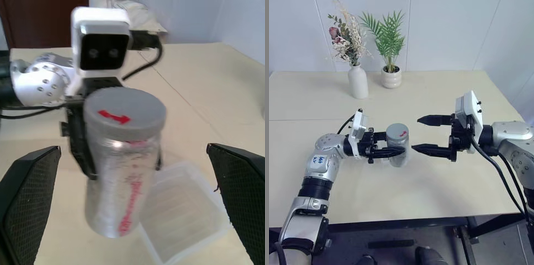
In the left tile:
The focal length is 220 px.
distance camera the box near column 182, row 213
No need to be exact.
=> approximately 28 centimetres
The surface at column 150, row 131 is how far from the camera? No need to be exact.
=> approximately 11 centimetres
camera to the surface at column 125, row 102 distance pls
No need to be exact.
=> approximately 13 centimetres
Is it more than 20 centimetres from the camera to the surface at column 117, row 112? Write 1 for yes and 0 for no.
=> 0
